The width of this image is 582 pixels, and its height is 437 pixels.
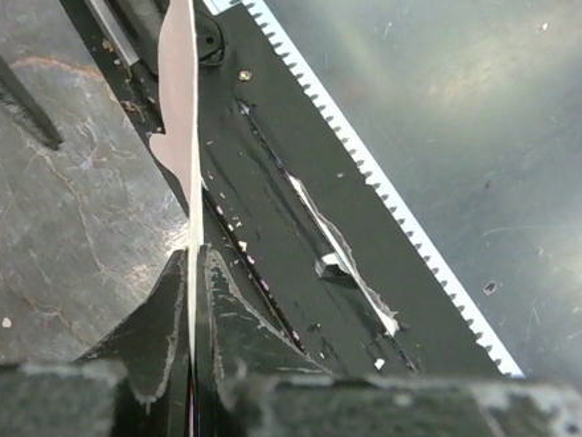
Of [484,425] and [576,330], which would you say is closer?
[484,425]

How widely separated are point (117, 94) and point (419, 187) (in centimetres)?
25.4

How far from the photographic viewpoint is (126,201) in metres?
0.420

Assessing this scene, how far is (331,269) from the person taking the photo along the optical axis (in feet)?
1.410

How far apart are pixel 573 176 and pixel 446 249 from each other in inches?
4.97

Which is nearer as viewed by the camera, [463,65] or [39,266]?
[39,266]

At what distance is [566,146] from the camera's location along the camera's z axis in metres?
0.496

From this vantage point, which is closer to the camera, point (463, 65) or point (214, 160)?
point (214, 160)

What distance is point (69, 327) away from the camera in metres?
0.389

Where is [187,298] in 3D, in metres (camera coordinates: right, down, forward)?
(-0.020, 0.015, 0.109)

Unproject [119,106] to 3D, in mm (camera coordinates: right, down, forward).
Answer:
(-136, -89, 438)

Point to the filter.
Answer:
(179, 45)

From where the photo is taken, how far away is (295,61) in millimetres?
472

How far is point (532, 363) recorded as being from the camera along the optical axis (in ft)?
1.456

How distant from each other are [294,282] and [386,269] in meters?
0.070

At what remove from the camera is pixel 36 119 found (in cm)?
16.4

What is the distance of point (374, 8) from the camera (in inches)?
19.62

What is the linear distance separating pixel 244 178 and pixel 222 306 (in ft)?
1.114
